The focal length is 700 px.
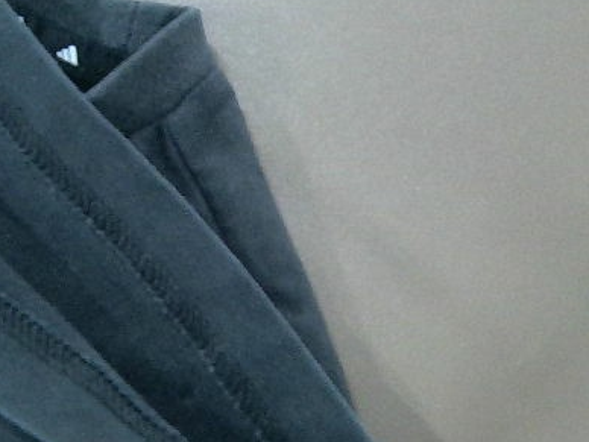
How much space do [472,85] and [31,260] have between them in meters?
0.118

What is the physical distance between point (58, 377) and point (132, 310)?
0.023m

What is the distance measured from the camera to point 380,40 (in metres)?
0.185

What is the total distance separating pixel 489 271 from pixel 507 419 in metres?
0.036

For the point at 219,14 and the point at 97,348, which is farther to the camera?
the point at 219,14

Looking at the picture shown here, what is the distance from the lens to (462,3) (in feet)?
0.611

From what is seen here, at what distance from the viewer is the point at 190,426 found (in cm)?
16.0

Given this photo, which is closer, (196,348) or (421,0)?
(196,348)

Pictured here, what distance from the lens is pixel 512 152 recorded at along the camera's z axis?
0.591 feet

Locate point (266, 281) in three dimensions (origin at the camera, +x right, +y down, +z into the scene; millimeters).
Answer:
(-7, 15, 171)

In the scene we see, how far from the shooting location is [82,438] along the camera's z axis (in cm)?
15.7

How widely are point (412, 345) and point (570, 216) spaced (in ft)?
0.162

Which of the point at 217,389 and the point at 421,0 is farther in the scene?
the point at 421,0

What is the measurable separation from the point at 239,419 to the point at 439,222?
6.9cm

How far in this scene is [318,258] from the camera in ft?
0.577

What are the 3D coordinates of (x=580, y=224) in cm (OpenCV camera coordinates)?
(6.9, 0.1, 17.7)

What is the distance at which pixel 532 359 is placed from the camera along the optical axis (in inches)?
6.78

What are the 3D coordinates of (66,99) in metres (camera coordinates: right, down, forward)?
(-0.057, -0.030, 0.171)

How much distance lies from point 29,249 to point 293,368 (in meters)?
0.070

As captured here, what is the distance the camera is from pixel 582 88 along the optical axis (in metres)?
0.182

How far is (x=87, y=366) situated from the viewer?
0.160 meters
